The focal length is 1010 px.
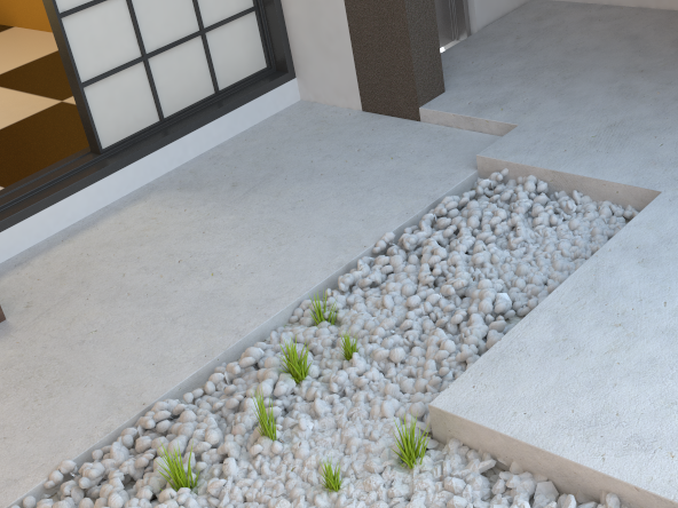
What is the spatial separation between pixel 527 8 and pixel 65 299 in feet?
9.01

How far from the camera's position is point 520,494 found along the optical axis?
2185 millimetres

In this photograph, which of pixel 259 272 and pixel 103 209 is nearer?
pixel 259 272

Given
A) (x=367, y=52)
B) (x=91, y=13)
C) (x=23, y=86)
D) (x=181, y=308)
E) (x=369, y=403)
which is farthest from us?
(x=23, y=86)

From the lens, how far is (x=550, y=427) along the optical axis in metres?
2.25

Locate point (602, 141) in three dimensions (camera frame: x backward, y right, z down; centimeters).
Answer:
(-348, 91, -39)

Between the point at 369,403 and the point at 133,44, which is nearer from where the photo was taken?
the point at 369,403

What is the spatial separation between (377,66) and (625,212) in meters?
1.32

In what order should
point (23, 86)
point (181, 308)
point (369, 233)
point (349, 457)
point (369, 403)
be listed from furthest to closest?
point (23, 86)
point (369, 233)
point (181, 308)
point (369, 403)
point (349, 457)

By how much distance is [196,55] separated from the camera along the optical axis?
414 cm

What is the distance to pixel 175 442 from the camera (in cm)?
249

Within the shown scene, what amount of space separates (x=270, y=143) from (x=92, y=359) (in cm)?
146

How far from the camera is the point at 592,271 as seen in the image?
2.78 meters

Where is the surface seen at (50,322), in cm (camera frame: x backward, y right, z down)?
(-316, -89, 21)

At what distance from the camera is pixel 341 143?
3.99 m

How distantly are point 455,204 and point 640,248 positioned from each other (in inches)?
28.0

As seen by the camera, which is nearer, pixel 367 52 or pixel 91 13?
pixel 91 13

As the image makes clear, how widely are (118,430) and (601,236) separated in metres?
1.53

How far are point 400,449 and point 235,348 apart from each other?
0.74 metres

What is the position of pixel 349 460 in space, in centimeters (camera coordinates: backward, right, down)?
(-238, 3, 49)

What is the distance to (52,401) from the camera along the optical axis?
9.13 ft

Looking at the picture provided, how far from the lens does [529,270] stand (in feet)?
9.79

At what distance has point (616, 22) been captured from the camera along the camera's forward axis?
4.51 metres
